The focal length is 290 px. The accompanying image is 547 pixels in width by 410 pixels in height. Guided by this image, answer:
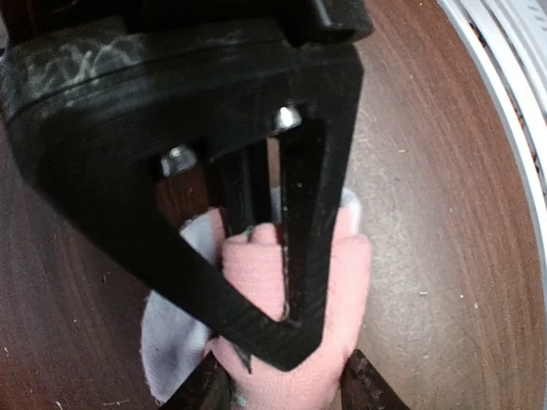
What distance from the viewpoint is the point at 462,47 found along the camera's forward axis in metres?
0.130

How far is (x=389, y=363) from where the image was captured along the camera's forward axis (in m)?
0.110

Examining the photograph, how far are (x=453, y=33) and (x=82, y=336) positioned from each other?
26.2cm

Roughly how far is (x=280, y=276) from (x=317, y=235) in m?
0.014

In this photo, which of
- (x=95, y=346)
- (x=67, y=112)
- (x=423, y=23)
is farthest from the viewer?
(x=423, y=23)

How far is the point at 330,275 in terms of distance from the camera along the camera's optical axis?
0.076 meters

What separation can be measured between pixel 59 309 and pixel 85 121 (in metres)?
0.134

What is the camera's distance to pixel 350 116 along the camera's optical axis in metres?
0.057

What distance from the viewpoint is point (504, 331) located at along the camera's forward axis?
4.37 inches

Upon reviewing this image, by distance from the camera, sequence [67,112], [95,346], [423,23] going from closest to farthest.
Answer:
[67,112], [95,346], [423,23]

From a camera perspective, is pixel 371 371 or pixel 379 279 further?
pixel 379 279

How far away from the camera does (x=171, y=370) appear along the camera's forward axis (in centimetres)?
9.4

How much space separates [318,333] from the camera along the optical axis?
0.074 m

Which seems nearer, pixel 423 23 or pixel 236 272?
pixel 236 272

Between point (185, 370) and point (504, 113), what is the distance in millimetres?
206

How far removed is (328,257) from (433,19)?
0.535 ft

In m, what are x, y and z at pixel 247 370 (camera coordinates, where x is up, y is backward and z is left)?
(-0.048, -0.075, 0.008)

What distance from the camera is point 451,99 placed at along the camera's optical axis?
125 mm

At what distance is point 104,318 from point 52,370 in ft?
0.179

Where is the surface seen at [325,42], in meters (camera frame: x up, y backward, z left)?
(0.030, -0.047, -0.009)

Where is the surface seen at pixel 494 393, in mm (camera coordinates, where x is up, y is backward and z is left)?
(-106, -106, -125)

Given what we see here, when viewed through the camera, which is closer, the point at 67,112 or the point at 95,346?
the point at 67,112

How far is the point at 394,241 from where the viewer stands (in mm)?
116
